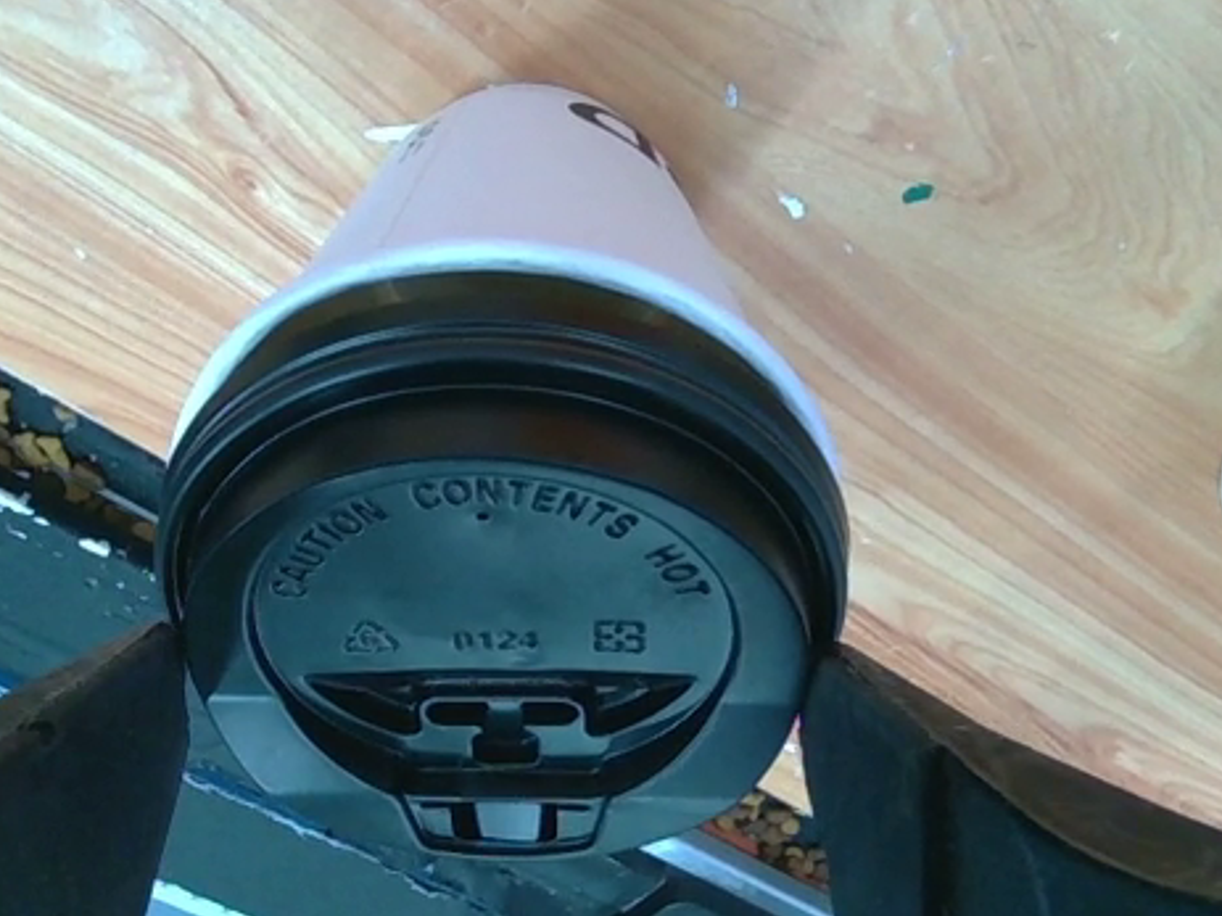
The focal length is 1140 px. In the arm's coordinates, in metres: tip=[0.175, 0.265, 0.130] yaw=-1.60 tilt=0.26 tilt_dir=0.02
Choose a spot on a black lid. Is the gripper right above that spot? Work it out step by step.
Black lid: at (484, 600)
Where the gripper would land: (490, 650)
Error right in the picture ~ 0.000 m
Error up in the picture ~ 0.019 m
Picture right, in the arm's axes = (cos(yaw), sin(yaw)) = (cos(-1.60), sin(-1.60)) = (-0.029, -1.000)
Picture up, in the arm's axes = (-sin(yaw), cos(yaw)) = (1.000, -0.029)
Move = error right * picture right + error up * picture up = 0.000 * (-0.029, -1.000) + 0.019 * (1.000, -0.029) = (0.019, -0.001) m
Goal = tip + move = (0.175, 0.265) + (0.019, -0.001) = (0.194, 0.264) m
Distance to move = sqrt(0.019**2 + (-0.001)**2) = 0.019 m
Lined up (within 0.02 m)? 0.019 < 0.02, so yes
